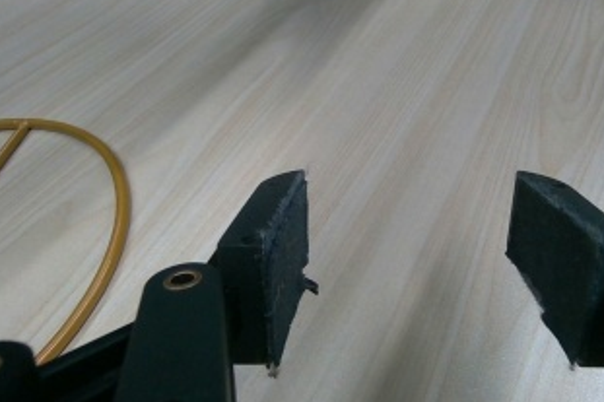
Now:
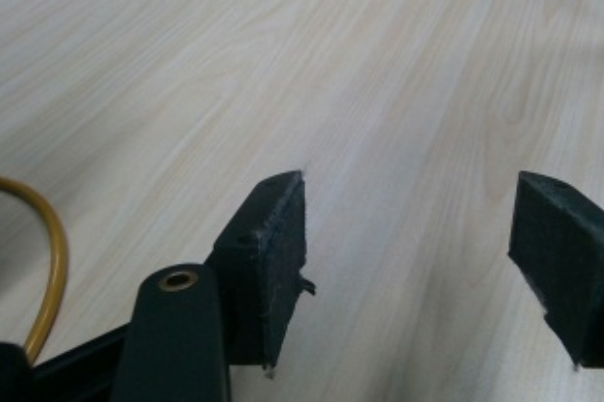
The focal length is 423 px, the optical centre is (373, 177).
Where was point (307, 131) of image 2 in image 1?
[360, 97]
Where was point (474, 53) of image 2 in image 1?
[529, 30]
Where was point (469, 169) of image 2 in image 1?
[523, 143]
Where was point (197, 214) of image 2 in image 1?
[250, 170]
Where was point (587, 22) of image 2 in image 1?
out of view
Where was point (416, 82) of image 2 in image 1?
[469, 56]
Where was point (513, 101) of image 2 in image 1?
[569, 80]
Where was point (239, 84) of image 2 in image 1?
[291, 49]
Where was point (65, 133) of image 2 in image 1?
[121, 86]
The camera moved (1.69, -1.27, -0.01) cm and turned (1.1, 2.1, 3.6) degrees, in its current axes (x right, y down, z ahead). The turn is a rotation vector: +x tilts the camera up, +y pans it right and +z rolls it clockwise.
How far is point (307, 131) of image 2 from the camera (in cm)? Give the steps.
Same point in image 1: (360, 97)
Lens distortion: small
With the camera's turn undone = (360, 97) rotated by (-1.1, -2.1, -3.6) degrees = (340, 107)
Disparity in x = 340 - 307 = 33 px
Pixels from centre = 340 - 373 = -33 px
Depth = (focal length * move right - pixels from centre * move ahead) / disparity = (423 * 1.69 - (-33) * (-0.01)) / 33 = (714.87 - 0.33) / 33 = 714.54 / 33 = 21.7 cm
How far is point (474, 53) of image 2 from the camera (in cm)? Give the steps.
Same point in image 1: (529, 30)
Lens distortion: small
With the camera's turn undone = (529, 30) rotated by (-1.1, -2.1, -3.6) degrees = (502, 32)
Disparity in x = 502 - 474 = 28 px
Pixels from centre = 502 - 373 = 129 px
Depth = (focal length * move right - pixels from centre * move ahead) / disparity = (423 * 1.69 - 129 * (-0.01)) / 28 = (714.87 - (-1.29)) / 28 = 716.16 / 28 = 25.6 cm
